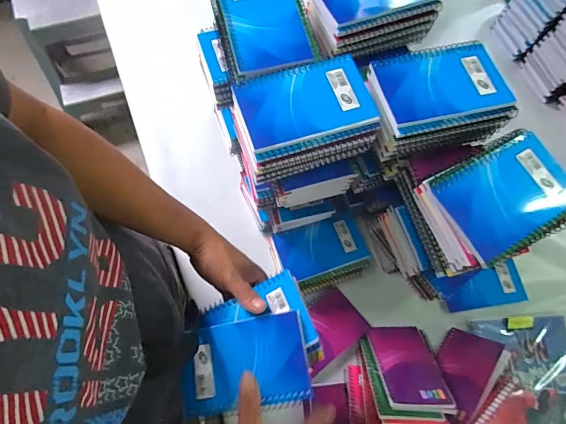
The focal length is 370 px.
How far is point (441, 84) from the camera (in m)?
0.38
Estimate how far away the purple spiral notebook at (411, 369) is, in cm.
51.0
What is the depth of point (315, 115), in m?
0.36
